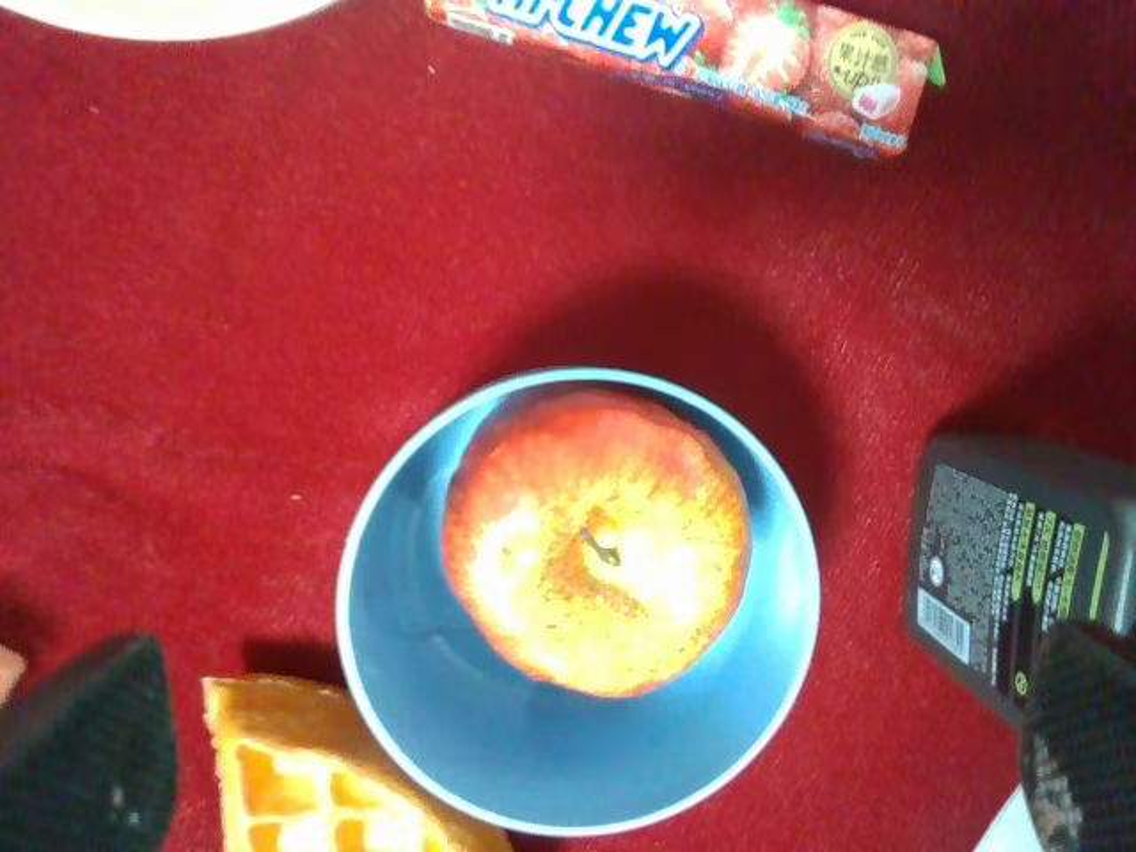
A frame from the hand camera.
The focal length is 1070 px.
Could a parallel gripper set to 1.8 inches close around the apple located at <597, 519>? (yes/no) no
Who's closer to the camera, the apple located at <597, 519> or the bowl located at <538, 758>? apple
Calculate the distance from the bowl located at <538, 758> to the apple located at <597, 519>. Give it in inches. 3.3
